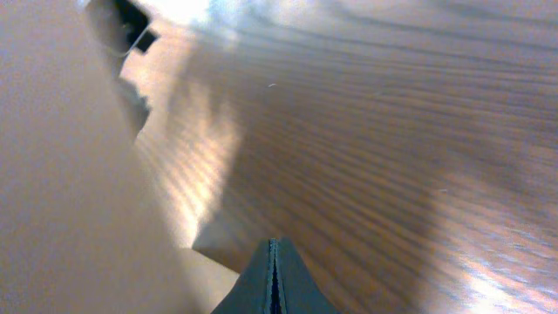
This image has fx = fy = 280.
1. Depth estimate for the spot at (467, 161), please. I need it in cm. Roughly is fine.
15 cm
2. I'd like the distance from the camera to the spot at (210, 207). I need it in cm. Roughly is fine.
28 cm
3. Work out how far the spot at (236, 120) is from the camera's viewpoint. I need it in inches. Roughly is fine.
11 in
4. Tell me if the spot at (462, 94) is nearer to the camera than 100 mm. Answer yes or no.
no
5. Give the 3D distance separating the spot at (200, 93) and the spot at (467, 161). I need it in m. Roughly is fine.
0.29 m
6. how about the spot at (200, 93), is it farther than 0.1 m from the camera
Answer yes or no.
yes
